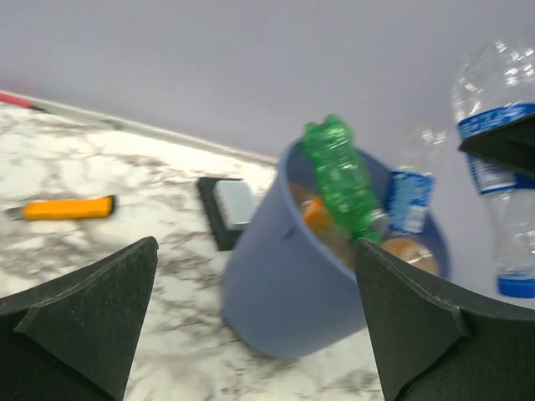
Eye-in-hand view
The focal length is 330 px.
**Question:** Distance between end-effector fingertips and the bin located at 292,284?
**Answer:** 206 mm, roughly.

